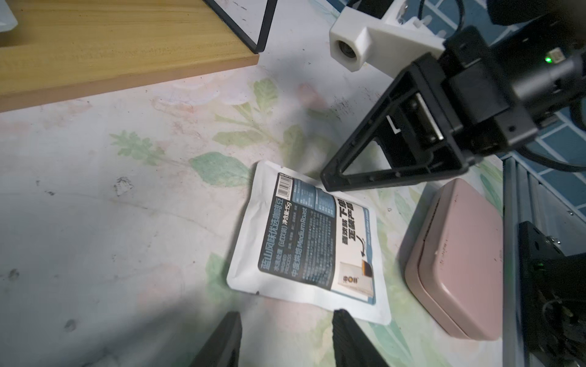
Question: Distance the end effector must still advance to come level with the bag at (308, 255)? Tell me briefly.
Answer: 5.3 centimeters more.

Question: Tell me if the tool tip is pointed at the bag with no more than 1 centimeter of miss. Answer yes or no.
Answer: no

